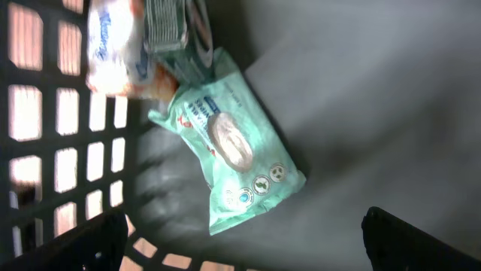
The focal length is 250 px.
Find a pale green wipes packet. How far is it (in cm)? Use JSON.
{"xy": [216, 117], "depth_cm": 17.6}
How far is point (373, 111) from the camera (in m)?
0.191
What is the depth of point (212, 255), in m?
0.220
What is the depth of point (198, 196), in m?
0.216
